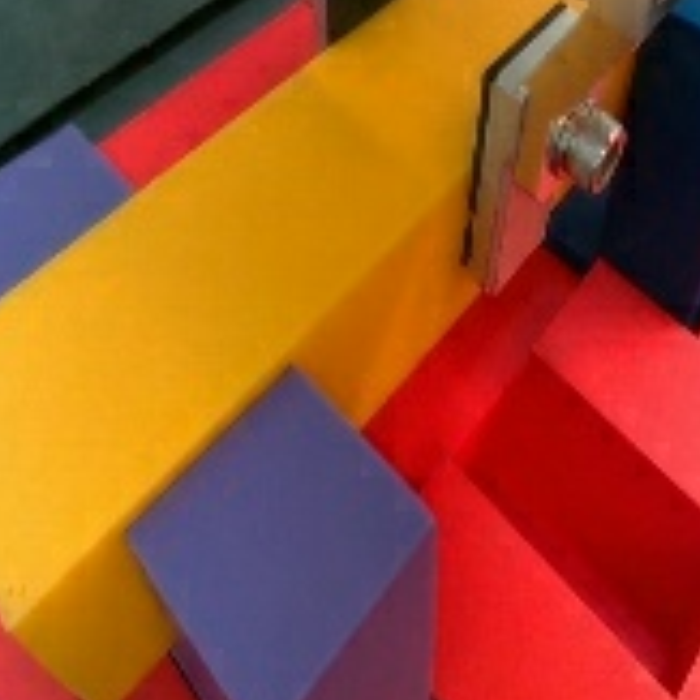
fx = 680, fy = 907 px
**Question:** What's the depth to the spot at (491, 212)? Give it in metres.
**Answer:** About 0.119 metres from the camera.

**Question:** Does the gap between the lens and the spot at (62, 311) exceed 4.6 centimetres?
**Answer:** yes

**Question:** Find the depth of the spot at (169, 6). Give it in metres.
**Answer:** The spot at (169, 6) sits about 0.323 metres away.

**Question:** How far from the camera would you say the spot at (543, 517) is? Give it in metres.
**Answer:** 0.202 metres or so.

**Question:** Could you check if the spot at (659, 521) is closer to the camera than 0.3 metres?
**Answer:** yes

